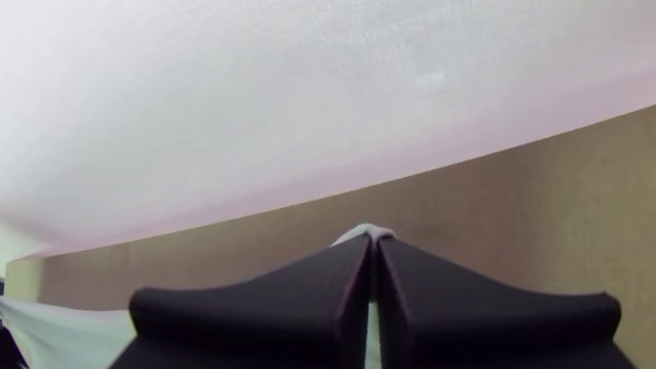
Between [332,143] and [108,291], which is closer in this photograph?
[332,143]

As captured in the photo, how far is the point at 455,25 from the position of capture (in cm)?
15.0

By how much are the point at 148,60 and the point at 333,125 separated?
0.379 feet

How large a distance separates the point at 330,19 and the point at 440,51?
2.40 inches

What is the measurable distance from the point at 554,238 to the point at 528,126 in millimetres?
75

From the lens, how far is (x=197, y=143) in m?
0.220

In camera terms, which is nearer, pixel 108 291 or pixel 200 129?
pixel 200 129

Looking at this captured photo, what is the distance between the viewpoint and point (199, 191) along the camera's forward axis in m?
0.267

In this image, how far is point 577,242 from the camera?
153 millimetres

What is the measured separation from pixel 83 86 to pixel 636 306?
1.098ft

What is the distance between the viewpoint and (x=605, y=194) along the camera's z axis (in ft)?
0.501

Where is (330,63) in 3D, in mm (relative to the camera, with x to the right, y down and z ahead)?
(0, -61, 171)

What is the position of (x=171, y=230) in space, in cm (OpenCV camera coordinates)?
(-14.3, 4.4, 29.5)

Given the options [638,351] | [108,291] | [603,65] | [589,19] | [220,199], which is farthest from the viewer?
[108,291]

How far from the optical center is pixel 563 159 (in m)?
0.172

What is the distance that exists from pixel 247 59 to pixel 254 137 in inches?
2.48

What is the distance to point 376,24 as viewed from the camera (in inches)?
5.92

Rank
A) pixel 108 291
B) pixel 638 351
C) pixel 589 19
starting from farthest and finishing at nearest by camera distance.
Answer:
pixel 108 291
pixel 589 19
pixel 638 351

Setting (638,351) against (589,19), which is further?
(589,19)

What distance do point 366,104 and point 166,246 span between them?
214mm

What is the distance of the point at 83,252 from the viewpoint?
1.151ft

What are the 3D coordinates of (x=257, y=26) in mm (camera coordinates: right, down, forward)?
(-34, -72, 148)

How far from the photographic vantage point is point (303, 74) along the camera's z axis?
0.176m
